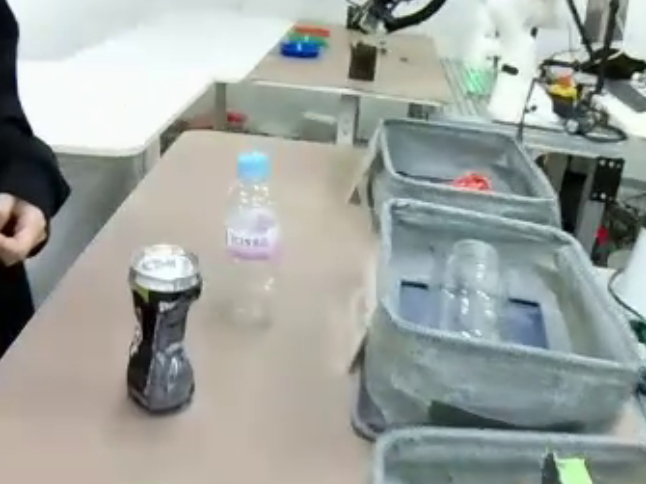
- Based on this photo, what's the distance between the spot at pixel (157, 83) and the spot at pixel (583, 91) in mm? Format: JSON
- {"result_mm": 1497}
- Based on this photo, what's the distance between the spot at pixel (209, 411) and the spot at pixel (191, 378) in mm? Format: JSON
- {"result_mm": 31}
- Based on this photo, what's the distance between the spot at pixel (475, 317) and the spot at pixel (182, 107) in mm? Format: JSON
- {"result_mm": 868}
